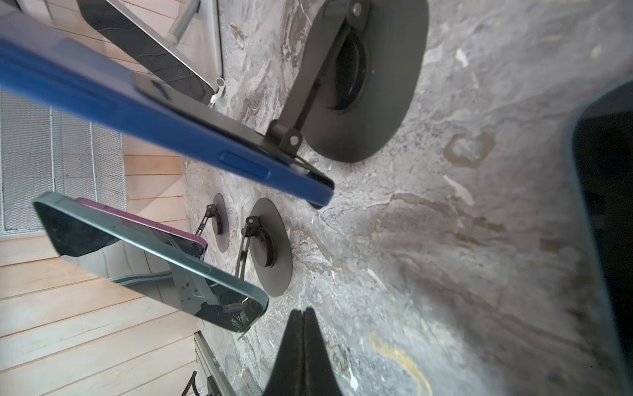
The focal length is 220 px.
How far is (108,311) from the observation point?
57.3cm

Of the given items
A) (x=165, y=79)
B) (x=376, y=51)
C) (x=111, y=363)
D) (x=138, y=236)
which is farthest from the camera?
(x=111, y=363)

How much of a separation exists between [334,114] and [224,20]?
0.756ft

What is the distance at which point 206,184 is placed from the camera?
394mm

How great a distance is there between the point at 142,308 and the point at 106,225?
648 millimetres

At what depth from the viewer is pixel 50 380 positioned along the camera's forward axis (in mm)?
504

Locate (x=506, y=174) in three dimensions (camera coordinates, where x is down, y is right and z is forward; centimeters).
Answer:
(-0.6, 6.4, 6.8)

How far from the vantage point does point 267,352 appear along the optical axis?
22.8 cm

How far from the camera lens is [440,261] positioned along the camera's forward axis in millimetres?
85

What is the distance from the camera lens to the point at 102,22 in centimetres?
23.7

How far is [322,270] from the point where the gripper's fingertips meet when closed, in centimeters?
5.3

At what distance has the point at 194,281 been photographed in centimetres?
13.9

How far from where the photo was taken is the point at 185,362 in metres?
0.653

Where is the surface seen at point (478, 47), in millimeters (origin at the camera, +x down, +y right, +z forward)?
(-44, 58, 72)

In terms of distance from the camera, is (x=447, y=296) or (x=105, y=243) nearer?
(x=447, y=296)

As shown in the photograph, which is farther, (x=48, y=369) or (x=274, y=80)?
(x=48, y=369)

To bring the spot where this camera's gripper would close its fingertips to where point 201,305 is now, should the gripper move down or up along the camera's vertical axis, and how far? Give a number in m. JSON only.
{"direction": "down", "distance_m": 0.023}

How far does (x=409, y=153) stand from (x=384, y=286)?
0.059 metres

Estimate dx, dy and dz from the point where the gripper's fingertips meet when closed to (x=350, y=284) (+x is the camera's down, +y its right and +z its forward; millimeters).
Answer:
(-2, 29, 30)

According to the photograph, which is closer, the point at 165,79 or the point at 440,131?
the point at 440,131

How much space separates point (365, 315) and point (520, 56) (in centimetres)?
11.5

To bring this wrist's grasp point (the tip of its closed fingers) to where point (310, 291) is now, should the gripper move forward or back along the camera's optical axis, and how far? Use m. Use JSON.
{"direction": "forward", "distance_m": 0.063}

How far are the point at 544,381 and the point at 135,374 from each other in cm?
83.1

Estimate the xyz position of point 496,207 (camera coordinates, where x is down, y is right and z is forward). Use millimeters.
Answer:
(4, 63, 70)

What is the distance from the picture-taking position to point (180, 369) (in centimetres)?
64.4

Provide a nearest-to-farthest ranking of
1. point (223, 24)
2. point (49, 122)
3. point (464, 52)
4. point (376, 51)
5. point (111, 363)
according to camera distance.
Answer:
point (464, 52), point (376, 51), point (223, 24), point (49, 122), point (111, 363)

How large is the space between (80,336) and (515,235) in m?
0.827
